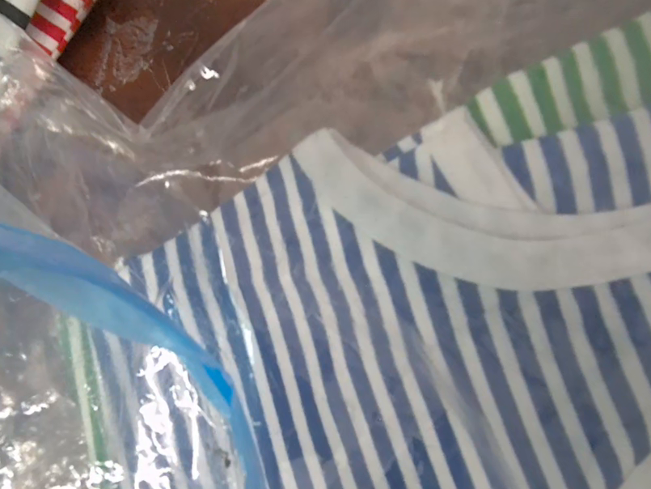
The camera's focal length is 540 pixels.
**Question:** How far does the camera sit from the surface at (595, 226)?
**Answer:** 0.184 m

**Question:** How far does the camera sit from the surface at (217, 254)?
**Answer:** 0.197 m

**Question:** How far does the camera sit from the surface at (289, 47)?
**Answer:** 0.219 m

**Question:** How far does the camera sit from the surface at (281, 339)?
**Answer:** 0.186 m

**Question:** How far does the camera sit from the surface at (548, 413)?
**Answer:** 0.173 m

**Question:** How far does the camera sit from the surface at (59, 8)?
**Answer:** 0.217 m

